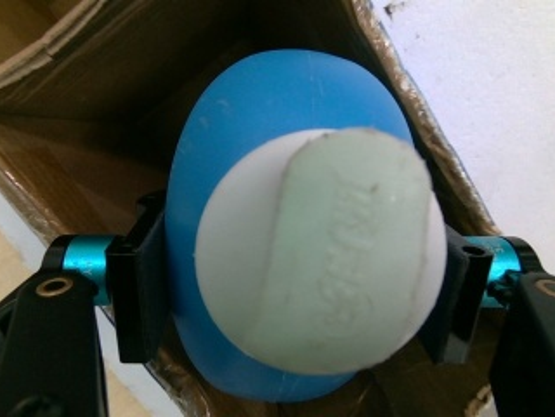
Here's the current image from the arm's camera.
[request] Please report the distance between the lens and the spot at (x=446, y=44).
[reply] About 252 millimetres
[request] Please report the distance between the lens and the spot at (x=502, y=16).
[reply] About 252 millimetres
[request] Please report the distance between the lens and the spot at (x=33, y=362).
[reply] About 52 millimetres
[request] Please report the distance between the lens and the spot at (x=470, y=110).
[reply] About 259 millimetres
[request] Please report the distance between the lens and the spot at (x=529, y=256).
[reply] About 89 millimetres
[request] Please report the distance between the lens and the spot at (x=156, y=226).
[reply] About 85 millimetres
